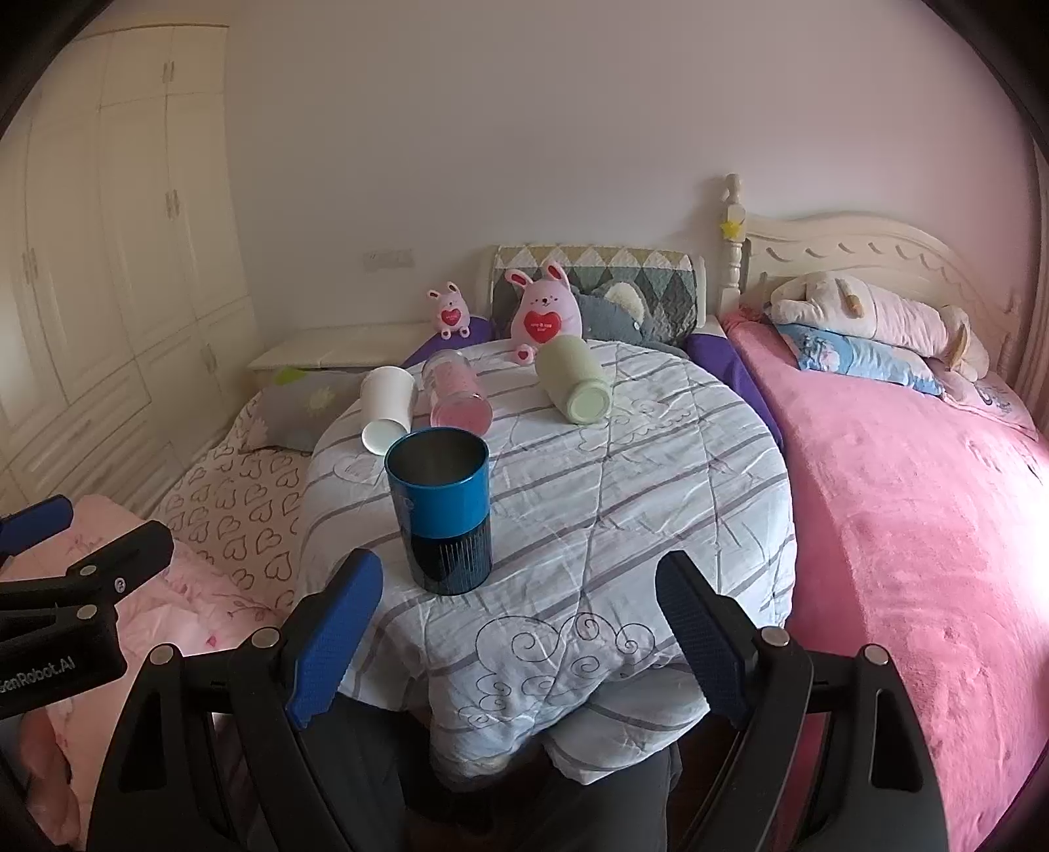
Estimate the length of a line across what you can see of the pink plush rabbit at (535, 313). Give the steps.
Physical size ≈ 10.4 cm
Endpoints: (513, 317), (577, 306)
Size in pixels = √((577 - 513)² + (317 - 306)²) = 65 px
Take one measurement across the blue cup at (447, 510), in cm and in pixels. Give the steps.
Physical size ≈ 6.0 cm
Endpoints: (396, 512), (489, 509)
Size in pixels = √((489 - 396)² + (512 - 509)²) = 93 px
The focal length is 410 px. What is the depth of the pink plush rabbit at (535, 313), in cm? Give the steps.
Distance from the camera = focal length · physical size / size in pixels = 410 · 10.4 / 65 = 65.6 cm
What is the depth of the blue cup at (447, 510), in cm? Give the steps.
Distance from the camera = focal length · physical size / size in pixels = 410 · 6.0 / 93 = 26.5 cm
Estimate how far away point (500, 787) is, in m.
0.40
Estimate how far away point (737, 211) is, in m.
1.02
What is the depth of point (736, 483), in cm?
36.0
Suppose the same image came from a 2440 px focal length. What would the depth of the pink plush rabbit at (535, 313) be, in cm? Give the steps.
Distance from the camera = focal length · physical size / size in pixels = 2440 · 10.4 / 65 = 390.4 cm
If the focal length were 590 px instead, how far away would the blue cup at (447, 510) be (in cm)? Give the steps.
Distance from the camera = focal length · physical size / size in pixels = 590 · 6.0 / 93 = 38.1 cm
